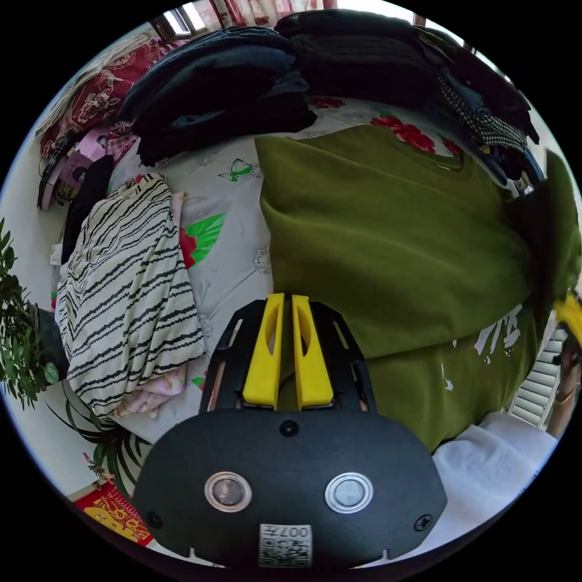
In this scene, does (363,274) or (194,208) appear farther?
(194,208)

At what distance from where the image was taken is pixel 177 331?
6.67 inches

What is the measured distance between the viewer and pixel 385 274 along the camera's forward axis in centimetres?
16.2

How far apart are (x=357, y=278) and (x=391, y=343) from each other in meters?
0.087

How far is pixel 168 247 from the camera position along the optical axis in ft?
0.583

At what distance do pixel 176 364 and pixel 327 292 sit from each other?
197 millimetres

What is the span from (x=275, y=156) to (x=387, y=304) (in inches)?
8.68

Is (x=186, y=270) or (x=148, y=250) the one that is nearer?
(x=148, y=250)

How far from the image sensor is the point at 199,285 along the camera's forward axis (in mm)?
204

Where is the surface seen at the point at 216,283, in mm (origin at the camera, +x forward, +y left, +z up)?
(203, 95, 16)

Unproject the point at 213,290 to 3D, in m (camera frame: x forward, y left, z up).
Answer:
(0.203, 0.100, 0.006)

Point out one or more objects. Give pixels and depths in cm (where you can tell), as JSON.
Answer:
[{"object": "striped garment", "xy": [127, 285]}, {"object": "bean green long sleeve shirt", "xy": [388, 242], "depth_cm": 17.4}, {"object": "raised sleeve", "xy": [555, 224]}, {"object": "bed", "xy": [233, 267], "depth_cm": 20.3}, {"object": "potted plant", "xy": [18, 339]}]

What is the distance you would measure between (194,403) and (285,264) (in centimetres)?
22.8

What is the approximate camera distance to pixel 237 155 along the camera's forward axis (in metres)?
0.223

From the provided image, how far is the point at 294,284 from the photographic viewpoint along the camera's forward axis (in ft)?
0.610

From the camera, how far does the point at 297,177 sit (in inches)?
6.73

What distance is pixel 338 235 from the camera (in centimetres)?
17.4
